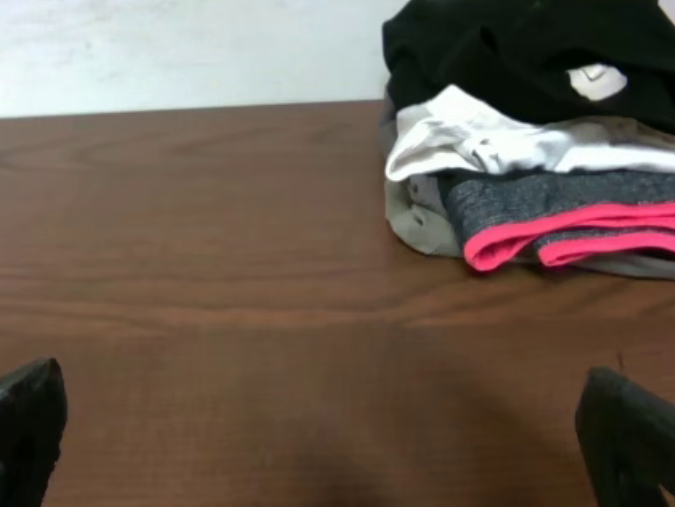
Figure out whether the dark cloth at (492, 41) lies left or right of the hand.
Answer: Looks like right.
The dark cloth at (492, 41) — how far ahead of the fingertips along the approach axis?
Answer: Approx. 26.1cm.
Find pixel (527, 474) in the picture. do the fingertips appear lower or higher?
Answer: The fingertips are higher in the picture.
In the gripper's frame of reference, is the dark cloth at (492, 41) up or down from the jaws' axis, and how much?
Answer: Move 3.6cm up.
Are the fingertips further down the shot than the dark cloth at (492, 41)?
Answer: Yes.
